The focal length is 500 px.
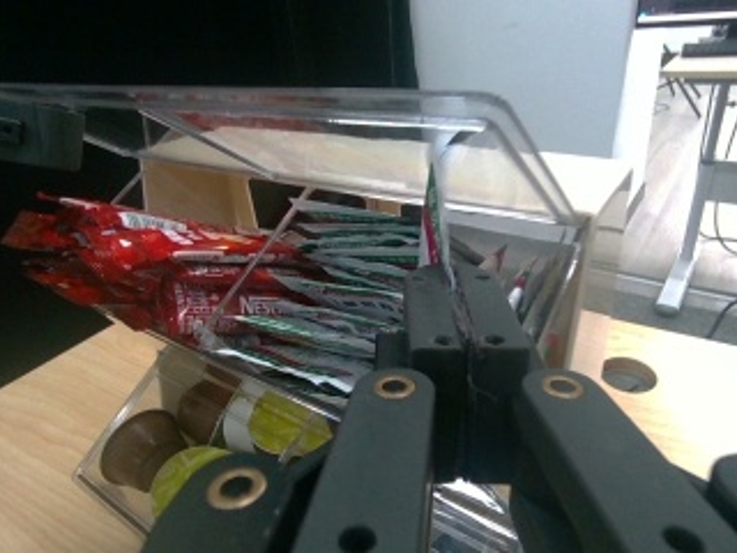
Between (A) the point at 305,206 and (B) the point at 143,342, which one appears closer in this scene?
(A) the point at 305,206

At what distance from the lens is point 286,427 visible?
0.988 feet

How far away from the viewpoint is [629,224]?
206.1 centimetres

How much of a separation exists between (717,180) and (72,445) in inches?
72.17

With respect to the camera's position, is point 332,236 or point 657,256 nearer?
point 332,236

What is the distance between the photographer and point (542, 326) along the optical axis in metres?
0.157

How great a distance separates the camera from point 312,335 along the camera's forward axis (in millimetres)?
198

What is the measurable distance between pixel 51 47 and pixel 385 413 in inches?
53.04

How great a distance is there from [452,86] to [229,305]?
5.708ft

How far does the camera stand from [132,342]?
0.586 metres

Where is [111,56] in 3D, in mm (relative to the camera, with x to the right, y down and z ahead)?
(-601, -518, 1216)

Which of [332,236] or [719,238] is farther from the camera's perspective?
[719,238]

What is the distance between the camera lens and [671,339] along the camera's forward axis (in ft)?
1.557

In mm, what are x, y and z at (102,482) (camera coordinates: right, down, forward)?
(-161, 126, 315)

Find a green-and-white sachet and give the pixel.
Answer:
[434, 220]

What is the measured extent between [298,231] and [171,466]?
0.168 m

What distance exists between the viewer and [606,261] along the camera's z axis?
0.191m

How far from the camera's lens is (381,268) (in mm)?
222
